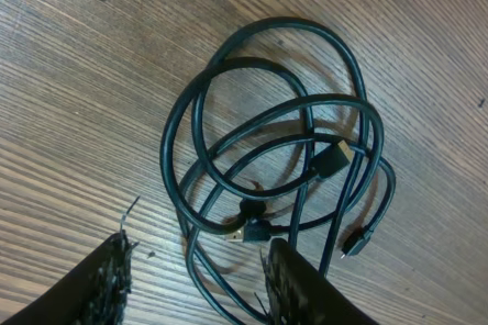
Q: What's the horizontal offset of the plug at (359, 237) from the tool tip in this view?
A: Right 12.3 cm.
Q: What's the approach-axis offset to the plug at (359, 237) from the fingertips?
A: 14.0 cm.
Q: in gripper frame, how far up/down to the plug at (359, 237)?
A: Down 12.6 cm.
